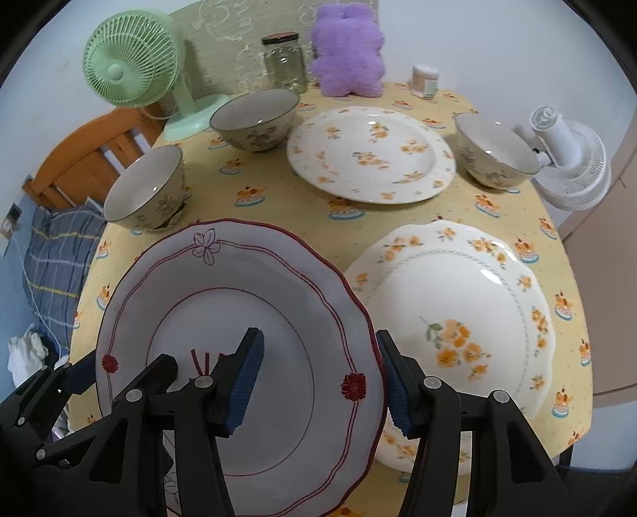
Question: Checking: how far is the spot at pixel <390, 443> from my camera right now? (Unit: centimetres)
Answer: 14.4 cm

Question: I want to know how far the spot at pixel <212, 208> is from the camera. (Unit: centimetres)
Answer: 27.5 cm

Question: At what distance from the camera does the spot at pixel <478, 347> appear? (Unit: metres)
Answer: 0.172 m

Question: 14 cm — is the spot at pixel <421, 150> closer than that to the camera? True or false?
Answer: False

